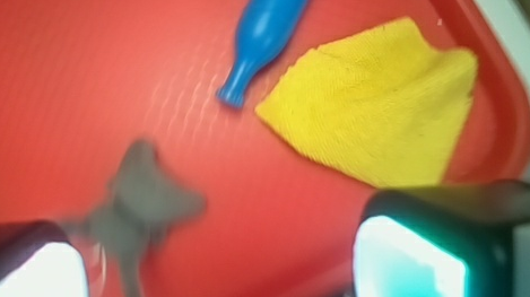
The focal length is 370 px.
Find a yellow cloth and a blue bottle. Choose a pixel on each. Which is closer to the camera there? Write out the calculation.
Yellow cloth: pixel (379, 114), depth ≈ 20.7 cm
Blue bottle: pixel (272, 16), depth ≈ 22.8 cm
Compare the depths: 20.7 < 22.8
Closer to the camera: yellow cloth
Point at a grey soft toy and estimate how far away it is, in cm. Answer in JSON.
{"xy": [140, 209], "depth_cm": 21.4}
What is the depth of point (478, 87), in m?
0.24
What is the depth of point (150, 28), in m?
0.25
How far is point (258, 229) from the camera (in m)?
0.23
